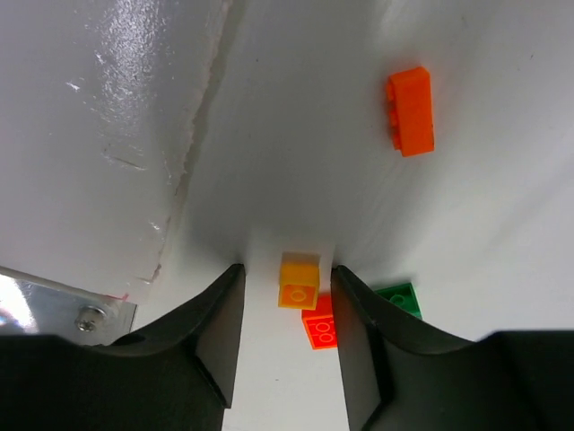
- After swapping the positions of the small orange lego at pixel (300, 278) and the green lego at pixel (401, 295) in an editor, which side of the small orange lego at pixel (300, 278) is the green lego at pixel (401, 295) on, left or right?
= left
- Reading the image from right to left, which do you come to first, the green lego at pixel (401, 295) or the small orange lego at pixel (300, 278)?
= the green lego
